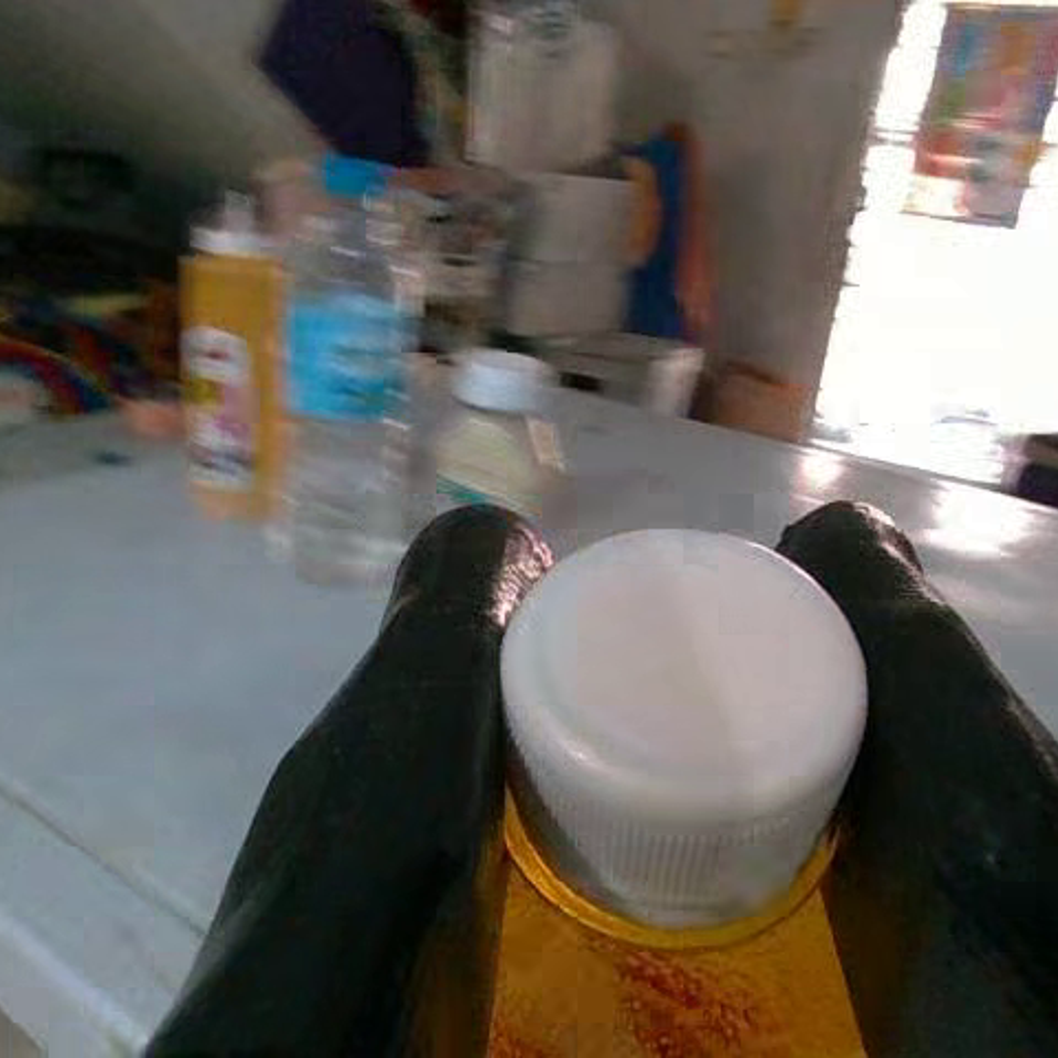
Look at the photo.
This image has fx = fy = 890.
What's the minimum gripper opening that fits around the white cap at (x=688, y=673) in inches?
1

